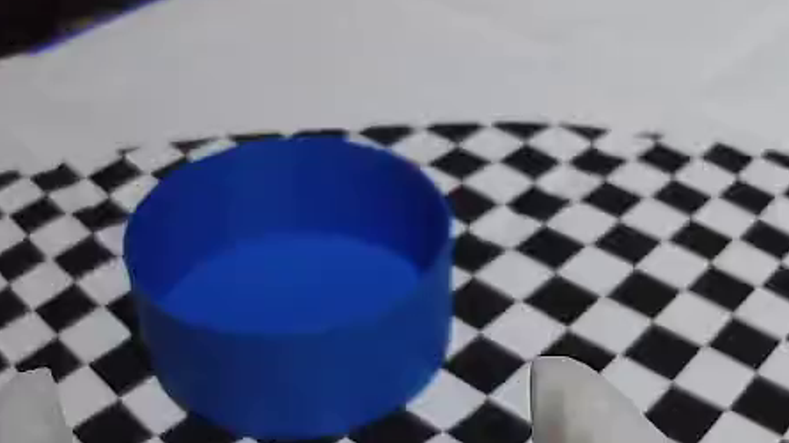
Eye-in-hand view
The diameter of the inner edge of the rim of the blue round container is 10cm.
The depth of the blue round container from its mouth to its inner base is 4cm.
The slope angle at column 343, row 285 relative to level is 1°.
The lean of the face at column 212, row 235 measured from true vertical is 3°.
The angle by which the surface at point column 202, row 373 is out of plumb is 0°.
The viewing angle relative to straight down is 54°.
